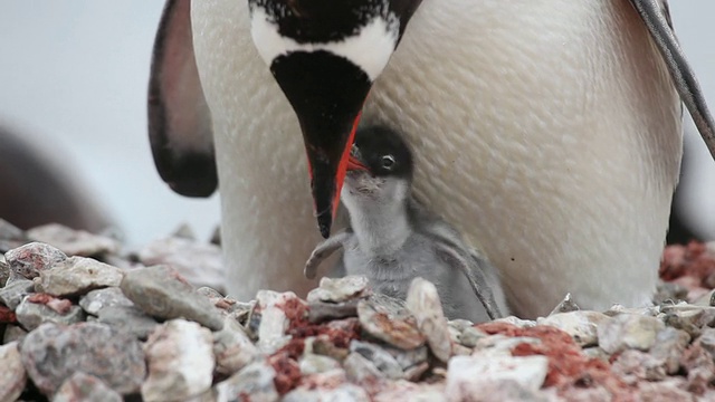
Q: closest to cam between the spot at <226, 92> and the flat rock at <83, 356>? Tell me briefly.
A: The flat rock at <83, 356>, I think.
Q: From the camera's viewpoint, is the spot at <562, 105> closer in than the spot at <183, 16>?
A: Yes
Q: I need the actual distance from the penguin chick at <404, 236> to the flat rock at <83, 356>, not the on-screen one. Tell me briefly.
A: Estimated: 260 mm.
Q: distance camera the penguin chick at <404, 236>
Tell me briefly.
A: 769 mm or so.
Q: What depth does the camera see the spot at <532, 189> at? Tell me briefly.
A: Roughly 771 mm.
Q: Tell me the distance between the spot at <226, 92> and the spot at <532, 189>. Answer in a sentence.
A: It comes to 167 mm.
